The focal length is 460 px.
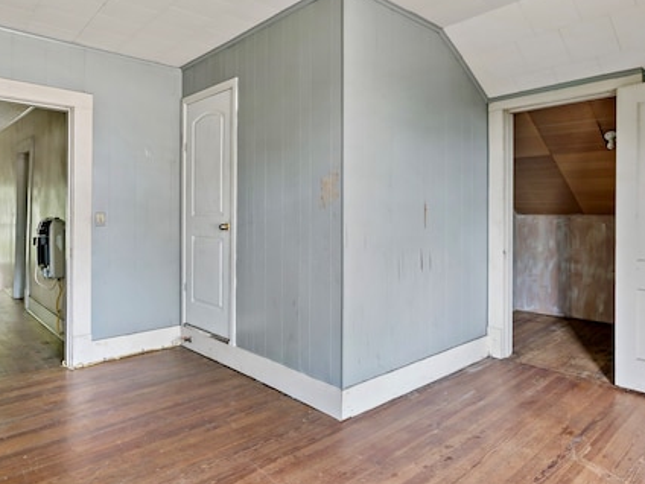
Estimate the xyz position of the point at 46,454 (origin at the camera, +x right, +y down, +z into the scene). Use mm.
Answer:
(-1312, 1021, 2399)

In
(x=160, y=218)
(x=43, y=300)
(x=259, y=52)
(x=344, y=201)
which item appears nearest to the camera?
(x=344, y=201)

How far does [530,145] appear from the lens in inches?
167

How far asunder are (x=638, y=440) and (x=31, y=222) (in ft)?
21.1

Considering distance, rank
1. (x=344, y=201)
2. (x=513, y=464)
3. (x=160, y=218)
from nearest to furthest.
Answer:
(x=513, y=464) → (x=344, y=201) → (x=160, y=218)

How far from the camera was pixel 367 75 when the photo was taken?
2.69 metres

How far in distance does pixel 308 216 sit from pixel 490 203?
1670 mm

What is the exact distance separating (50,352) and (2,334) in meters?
1.04

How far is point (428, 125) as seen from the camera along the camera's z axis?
122 inches

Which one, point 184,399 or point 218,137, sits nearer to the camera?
point 184,399

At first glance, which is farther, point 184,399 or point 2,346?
point 2,346

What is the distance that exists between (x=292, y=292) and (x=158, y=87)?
2.35 m

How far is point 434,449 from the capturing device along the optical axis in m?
2.25

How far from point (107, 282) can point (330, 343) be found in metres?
2.15

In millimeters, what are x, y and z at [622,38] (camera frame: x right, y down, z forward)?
(1867, -1263, 2598)

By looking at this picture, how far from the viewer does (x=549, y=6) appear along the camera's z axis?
260 cm

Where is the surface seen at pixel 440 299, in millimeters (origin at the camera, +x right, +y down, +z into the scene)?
(866, 412, 3232)

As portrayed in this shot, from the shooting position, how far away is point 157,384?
10.9 feet

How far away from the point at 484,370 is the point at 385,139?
1.88 metres

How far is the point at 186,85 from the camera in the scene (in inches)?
163

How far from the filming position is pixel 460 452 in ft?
7.24

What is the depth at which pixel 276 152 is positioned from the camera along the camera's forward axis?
3.11 m
